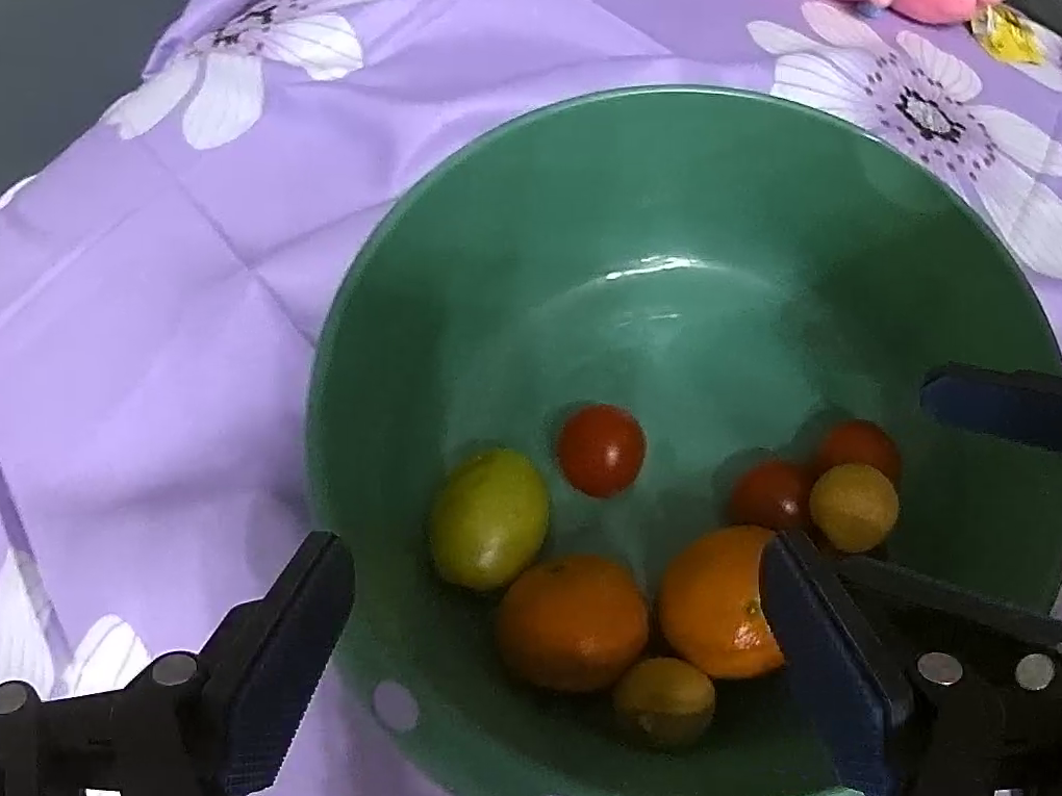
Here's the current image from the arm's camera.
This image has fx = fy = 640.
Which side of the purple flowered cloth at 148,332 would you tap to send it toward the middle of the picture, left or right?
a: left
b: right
a
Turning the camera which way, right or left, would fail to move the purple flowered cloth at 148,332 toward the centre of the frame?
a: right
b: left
a
